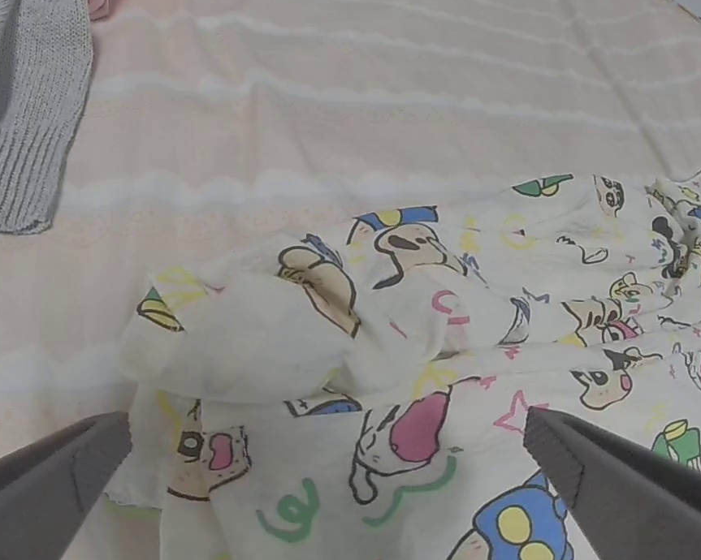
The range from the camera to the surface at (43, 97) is 16.8 centimetres.
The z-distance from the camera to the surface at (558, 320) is 20.7 centimetres.
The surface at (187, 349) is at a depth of 11.9 centimetres.
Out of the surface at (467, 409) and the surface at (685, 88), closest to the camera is the surface at (467, 409).
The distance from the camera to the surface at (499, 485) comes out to 14.3 centimetres.
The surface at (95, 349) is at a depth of 13.5 centimetres.
